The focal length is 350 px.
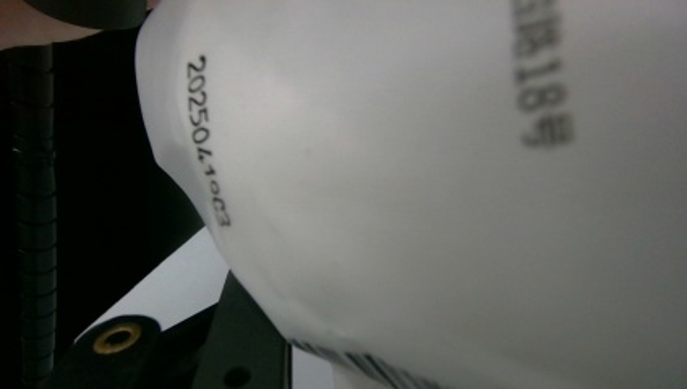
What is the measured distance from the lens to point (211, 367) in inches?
2.57

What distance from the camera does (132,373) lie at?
0.07 metres

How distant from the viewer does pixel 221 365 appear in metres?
0.07

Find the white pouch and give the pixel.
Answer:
(452, 187)

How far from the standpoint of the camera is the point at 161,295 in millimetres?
309

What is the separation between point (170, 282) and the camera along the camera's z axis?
31.7 centimetres
